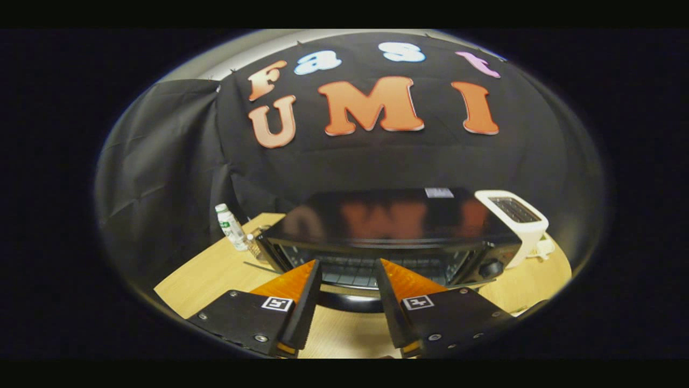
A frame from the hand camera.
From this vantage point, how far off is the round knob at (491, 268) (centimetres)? That's 14.3 cm.
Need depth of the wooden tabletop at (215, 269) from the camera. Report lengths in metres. 0.396 m from the camera.
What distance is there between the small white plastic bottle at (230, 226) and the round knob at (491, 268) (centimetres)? They're about 64.0 cm apart.
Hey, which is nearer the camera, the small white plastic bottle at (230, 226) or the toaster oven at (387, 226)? The toaster oven.
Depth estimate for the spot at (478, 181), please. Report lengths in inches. It's about 22.4 in away.
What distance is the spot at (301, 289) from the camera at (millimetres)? 99 mm, roughly.
